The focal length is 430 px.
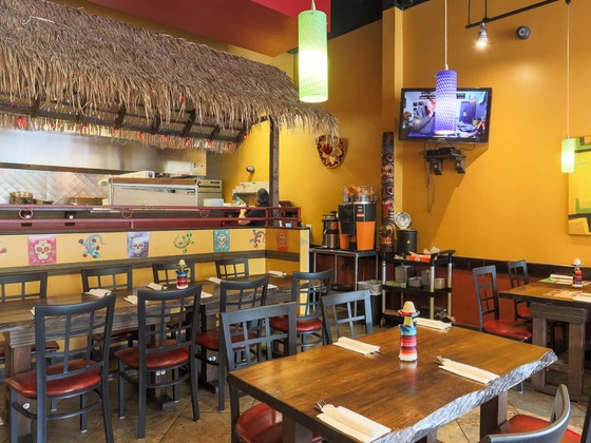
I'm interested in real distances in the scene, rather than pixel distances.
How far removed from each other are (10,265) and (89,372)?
206 cm

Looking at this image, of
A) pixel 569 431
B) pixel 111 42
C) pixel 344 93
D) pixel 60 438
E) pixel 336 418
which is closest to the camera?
pixel 336 418

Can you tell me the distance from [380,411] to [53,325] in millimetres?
2377

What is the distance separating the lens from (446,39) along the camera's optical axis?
228 inches

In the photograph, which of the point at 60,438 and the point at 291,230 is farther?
the point at 291,230

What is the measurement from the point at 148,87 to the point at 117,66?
1.22ft

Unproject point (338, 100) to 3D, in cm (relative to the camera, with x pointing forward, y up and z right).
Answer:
(770, 215, 77)

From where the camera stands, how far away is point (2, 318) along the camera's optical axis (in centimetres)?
305

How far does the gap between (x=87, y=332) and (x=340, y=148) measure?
554 cm

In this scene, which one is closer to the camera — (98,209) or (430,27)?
(98,209)

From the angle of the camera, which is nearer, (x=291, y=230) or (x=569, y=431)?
(x=569, y=431)

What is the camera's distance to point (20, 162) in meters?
7.12

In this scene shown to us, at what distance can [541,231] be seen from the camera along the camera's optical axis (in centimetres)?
499

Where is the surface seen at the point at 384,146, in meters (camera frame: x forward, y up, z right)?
(6.26, 1.10, 1.31)

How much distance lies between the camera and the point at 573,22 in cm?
473

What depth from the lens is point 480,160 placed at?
554 centimetres

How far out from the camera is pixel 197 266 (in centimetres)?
555

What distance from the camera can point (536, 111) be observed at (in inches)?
198

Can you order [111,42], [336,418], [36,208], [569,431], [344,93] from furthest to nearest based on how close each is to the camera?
[344,93] → [111,42] → [36,208] → [569,431] → [336,418]

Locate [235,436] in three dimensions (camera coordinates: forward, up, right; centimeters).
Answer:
(222, -108, -30)

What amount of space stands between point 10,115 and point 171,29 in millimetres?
2521

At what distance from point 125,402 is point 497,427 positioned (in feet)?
9.61

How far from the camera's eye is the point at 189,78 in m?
5.43
